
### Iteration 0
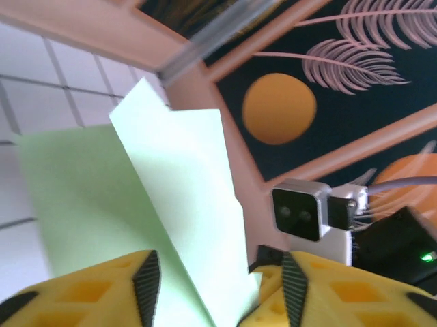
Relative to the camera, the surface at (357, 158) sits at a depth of 61.3 cm.

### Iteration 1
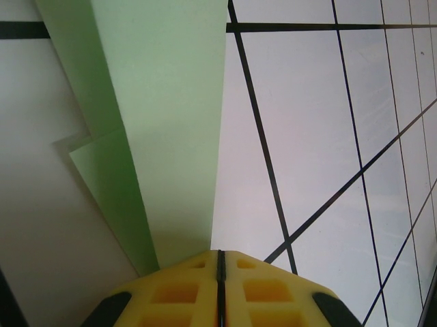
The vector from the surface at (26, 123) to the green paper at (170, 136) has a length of 3.5 cm.
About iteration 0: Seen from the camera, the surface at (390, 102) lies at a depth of 57.6 cm.
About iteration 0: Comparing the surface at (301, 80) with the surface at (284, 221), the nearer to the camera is the surface at (284, 221).
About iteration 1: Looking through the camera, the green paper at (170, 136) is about 8.0 cm away.
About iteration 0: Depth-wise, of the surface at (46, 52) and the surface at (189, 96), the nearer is the surface at (46, 52).
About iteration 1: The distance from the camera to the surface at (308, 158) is 14.6 cm.
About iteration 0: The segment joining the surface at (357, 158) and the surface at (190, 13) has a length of 50.8 cm.
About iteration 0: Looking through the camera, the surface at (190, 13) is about 61.7 cm away.
